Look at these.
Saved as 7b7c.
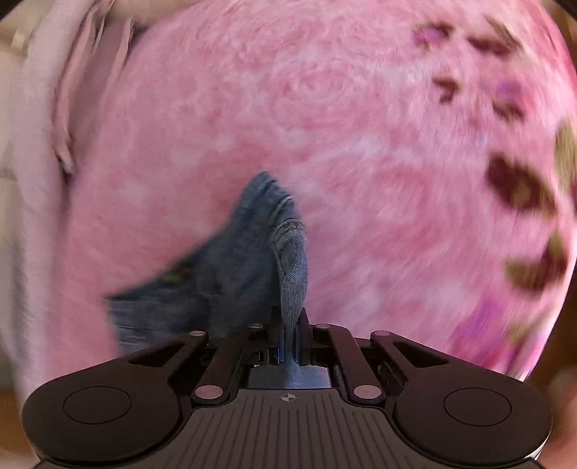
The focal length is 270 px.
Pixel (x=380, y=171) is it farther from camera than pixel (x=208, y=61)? no
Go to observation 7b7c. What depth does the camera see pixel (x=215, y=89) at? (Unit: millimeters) I'd say 313 millimetres.
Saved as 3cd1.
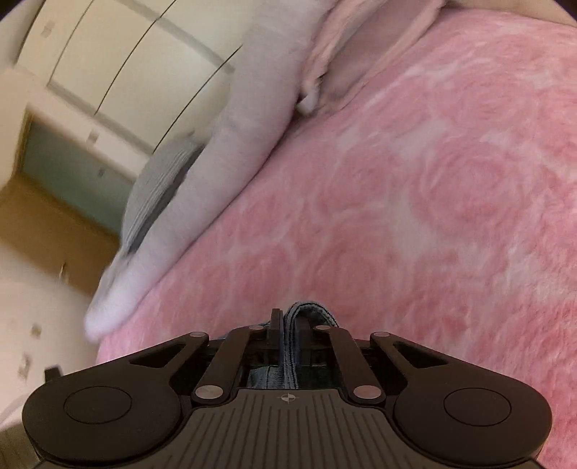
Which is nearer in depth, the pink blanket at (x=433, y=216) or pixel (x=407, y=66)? Should be the pink blanket at (x=433, y=216).
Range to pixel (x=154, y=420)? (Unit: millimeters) Depth: 45 millimetres.
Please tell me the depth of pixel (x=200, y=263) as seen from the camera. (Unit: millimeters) Its depth is about 554 millimetres.
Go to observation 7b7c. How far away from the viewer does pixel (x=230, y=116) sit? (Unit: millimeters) That's 293 millimetres.
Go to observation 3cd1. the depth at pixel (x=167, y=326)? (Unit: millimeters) It's about 557 millimetres away.
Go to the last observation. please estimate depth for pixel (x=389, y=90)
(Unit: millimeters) 344 millimetres.
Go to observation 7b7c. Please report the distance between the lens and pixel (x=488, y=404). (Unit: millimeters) The camera is 44 millimetres from pixel (x=488, y=404).
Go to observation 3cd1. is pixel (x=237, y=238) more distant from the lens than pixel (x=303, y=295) yes
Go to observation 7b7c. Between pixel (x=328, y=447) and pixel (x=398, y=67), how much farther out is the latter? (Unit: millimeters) Close to 154 millimetres.
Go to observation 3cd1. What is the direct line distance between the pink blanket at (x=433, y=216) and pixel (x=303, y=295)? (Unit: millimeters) About 164 millimetres apart.
